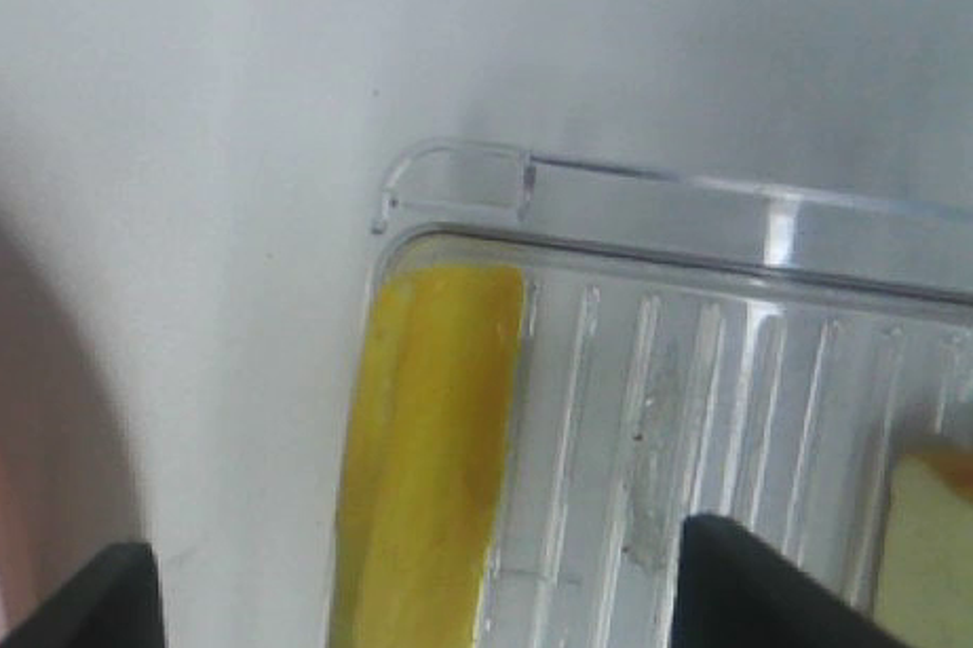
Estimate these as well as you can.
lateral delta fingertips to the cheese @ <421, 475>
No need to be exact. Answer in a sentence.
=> The left-right offset of the cheese @ <421, 475> with respect to the end effector is 5 millimeters to the right.
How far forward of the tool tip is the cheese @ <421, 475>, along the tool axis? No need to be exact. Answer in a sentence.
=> Along the gripper's pointing direction, the cheese @ <421, 475> lies ahead of the fingertips by 63 millimeters.
